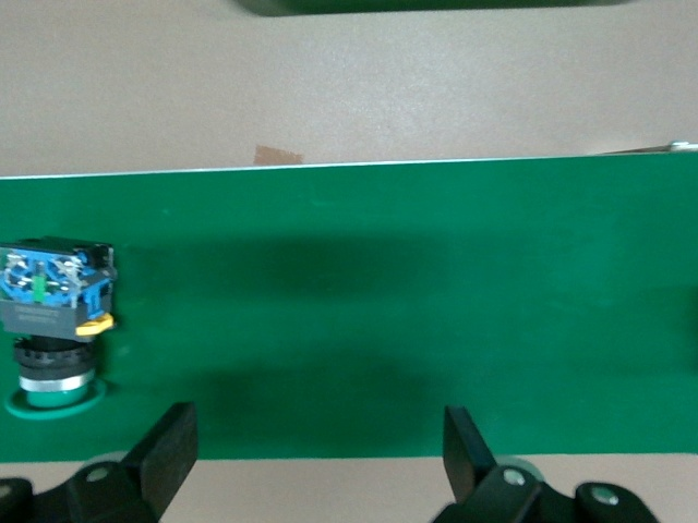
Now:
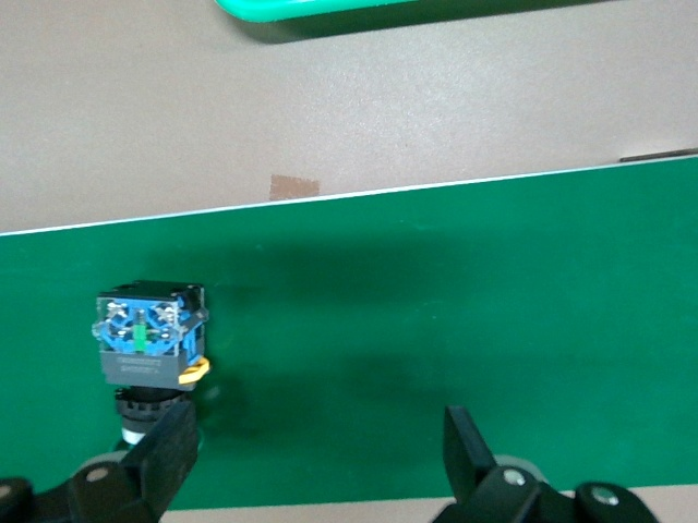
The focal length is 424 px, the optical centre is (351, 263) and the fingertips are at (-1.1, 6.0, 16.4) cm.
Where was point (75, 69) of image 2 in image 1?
[65, 21]
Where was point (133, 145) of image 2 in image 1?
[120, 105]
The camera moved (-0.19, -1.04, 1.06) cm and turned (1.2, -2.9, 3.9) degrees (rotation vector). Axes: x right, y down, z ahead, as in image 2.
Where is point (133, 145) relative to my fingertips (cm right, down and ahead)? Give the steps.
In image 1: (120, 105)
Lens distortion: small, but there's too little parallax to triangulate reliably
Estimated depth ≈ 25.3 cm
Right of the camera ≈ -13.2 cm
Down from the camera ≈ -7.1 cm
Offset = (right, down, depth) - fingertips = (-13.2, -7.1, 25.3) - (-1.1, 6.0, 16.4) = (-12.1, -13.1, 8.9) cm
Between the fingers? no
